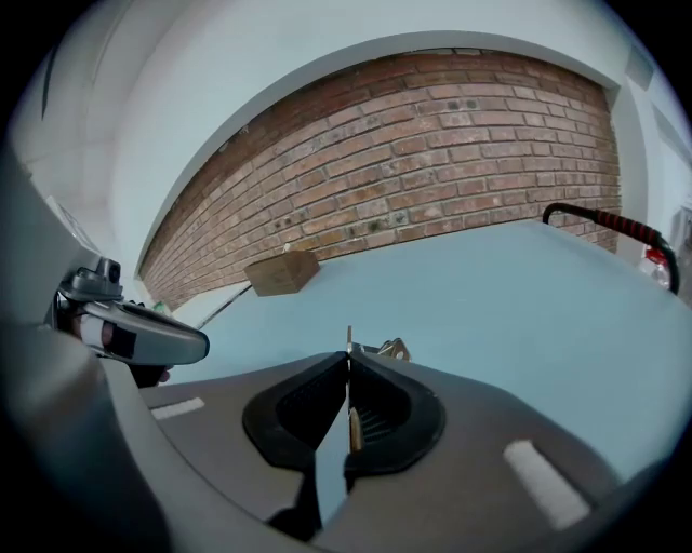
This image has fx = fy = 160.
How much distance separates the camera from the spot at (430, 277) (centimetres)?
32.1 centimetres
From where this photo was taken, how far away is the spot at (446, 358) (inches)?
6.3 inches
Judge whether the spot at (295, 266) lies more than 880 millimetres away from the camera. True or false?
false
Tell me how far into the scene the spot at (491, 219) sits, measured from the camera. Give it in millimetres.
454 millimetres
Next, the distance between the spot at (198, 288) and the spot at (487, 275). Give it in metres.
1.709 metres
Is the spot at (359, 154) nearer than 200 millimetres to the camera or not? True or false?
false
